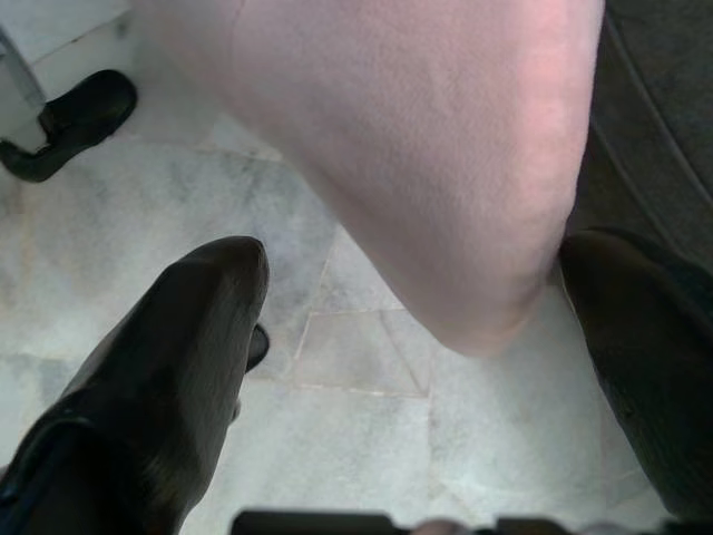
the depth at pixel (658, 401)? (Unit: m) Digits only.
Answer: 0.069
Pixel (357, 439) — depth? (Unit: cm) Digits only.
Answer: 65.7
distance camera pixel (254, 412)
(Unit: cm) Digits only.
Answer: 63.8
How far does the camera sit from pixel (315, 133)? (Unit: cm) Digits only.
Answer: 9.1
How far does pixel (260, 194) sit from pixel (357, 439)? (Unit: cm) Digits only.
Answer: 38.1
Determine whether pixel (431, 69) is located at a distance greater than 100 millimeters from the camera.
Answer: No
